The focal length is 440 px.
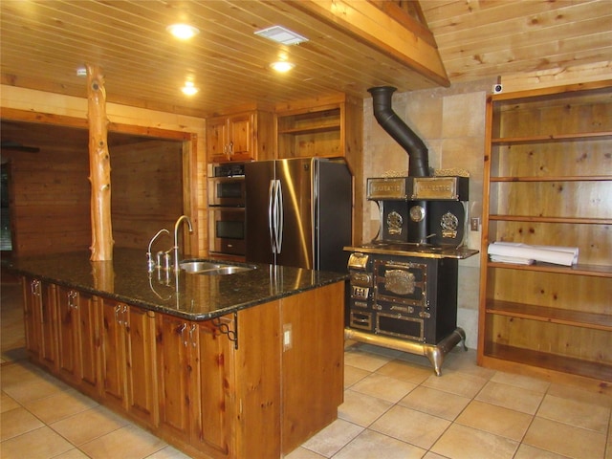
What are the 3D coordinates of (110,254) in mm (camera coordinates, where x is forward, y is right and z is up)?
(3506, -1562, -202)

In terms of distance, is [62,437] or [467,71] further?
[467,71]

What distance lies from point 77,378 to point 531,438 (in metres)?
2.83

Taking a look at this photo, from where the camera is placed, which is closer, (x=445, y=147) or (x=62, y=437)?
(x=62, y=437)

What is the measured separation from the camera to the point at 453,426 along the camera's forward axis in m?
2.59

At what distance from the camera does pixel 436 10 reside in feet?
10.1

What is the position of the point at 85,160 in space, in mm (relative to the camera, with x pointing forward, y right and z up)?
(7746, -3890, 1224)

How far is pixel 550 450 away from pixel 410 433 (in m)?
0.72

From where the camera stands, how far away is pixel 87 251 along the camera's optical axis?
400 cm

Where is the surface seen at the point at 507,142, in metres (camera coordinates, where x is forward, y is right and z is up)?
(3.38, 1.55, 0.67)

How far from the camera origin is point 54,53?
3.05 meters

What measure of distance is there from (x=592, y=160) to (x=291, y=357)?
9.15 feet

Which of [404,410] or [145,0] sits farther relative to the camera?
[404,410]

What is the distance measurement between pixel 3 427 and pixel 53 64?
2.52 m

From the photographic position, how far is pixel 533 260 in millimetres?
3326

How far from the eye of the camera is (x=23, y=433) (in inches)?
98.5

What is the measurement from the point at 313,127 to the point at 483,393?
2.81 m

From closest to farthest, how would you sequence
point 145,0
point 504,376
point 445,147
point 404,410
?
1. point 145,0
2. point 404,410
3. point 504,376
4. point 445,147

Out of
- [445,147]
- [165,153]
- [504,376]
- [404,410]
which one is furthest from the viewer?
[165,153]

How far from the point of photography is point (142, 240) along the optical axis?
7.21 m

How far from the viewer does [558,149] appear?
3.49m

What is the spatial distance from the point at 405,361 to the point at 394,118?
209 cm

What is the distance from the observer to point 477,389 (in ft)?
10.2
